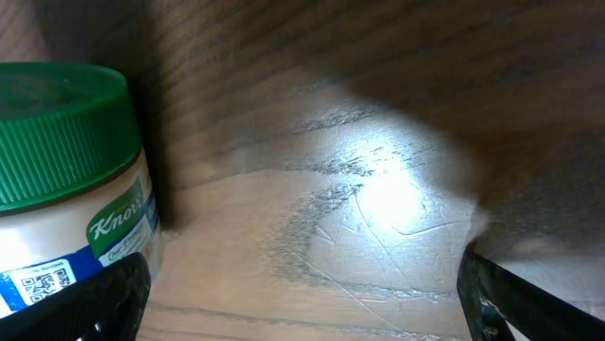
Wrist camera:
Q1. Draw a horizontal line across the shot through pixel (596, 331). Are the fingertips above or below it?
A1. above

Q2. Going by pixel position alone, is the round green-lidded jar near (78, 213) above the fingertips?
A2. yes

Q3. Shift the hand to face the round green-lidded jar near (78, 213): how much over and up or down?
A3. 61 mm left / 25 mm up

